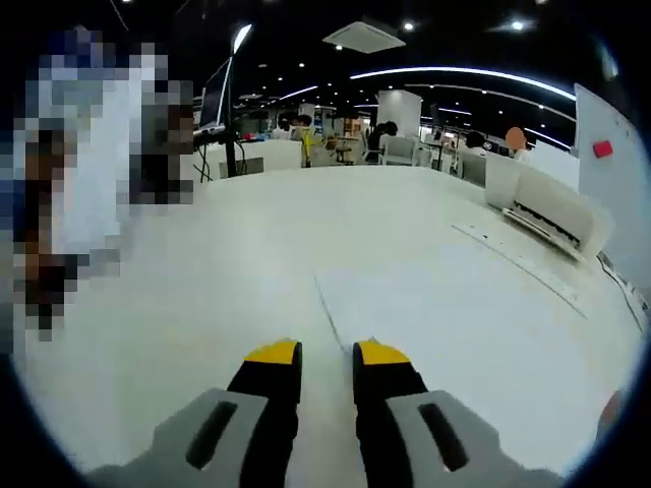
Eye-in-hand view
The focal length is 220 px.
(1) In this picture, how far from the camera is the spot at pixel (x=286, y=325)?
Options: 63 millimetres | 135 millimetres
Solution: 135 millimetres
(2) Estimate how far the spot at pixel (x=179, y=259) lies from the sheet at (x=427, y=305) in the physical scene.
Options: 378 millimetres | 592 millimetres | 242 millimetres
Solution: 242 millimetres
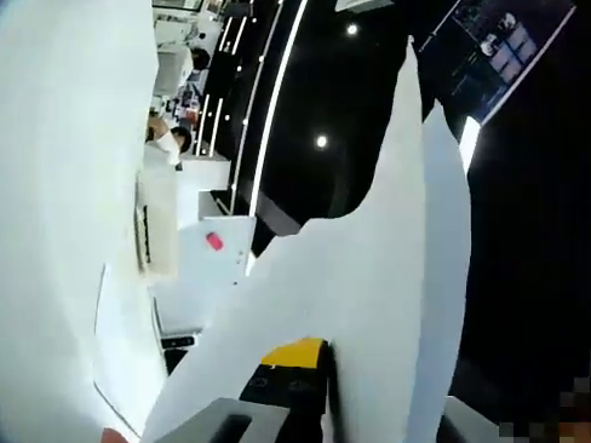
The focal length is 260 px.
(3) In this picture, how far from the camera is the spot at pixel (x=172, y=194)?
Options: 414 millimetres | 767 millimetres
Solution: 767 millimetres
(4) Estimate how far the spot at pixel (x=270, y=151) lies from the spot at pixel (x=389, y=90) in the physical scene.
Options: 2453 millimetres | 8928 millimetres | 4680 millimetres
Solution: 2453 millimetres
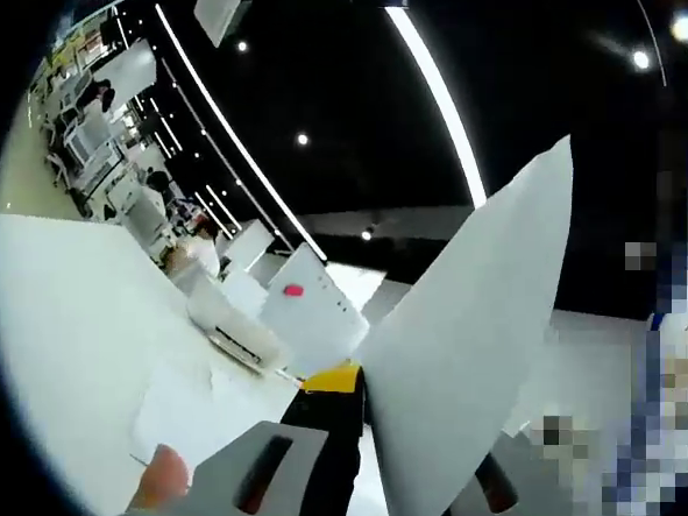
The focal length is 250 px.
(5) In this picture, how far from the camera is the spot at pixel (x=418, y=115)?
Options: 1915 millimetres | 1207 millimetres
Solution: 1915 millimetres
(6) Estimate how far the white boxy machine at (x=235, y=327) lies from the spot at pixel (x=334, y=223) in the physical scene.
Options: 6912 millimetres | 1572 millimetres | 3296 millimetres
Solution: 3296 millimetres
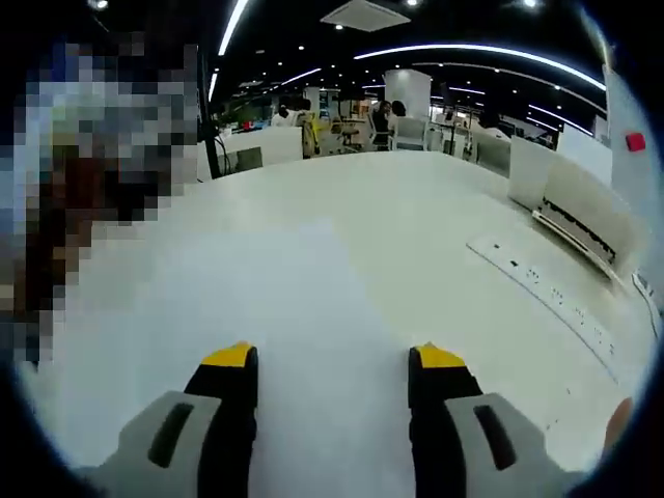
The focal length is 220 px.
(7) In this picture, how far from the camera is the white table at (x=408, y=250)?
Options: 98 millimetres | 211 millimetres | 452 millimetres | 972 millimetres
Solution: 211 millimetres
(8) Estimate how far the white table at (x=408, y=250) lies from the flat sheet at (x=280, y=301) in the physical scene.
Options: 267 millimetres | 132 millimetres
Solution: 132 millimetres
